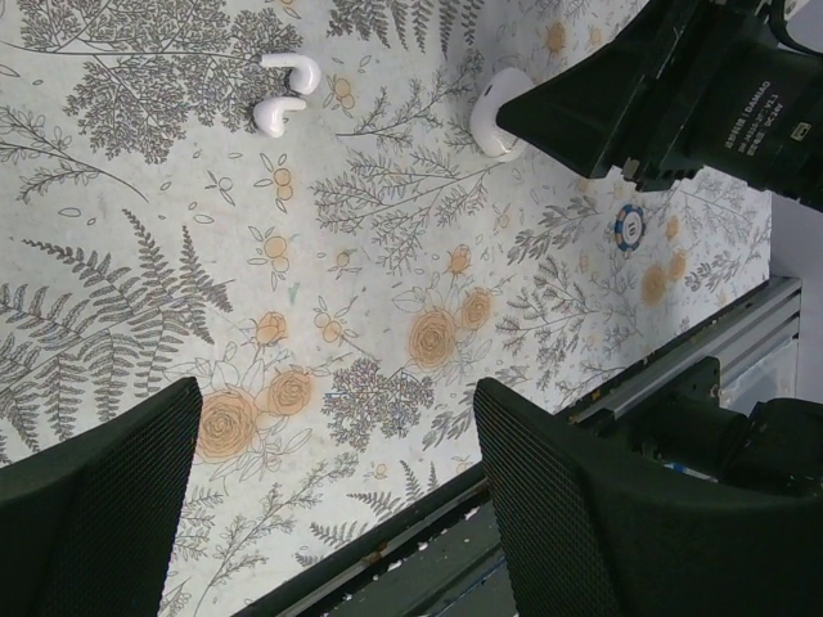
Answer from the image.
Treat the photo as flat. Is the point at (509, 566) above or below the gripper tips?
Below.
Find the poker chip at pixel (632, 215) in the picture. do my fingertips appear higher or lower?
Lower.
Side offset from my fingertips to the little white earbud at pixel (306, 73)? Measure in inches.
Left 0.8 in.
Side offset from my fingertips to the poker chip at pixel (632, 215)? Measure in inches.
Right 9.4 in.
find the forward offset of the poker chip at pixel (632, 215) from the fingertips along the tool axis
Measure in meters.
0.278 m.
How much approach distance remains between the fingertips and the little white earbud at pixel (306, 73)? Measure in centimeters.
18.8 cm.
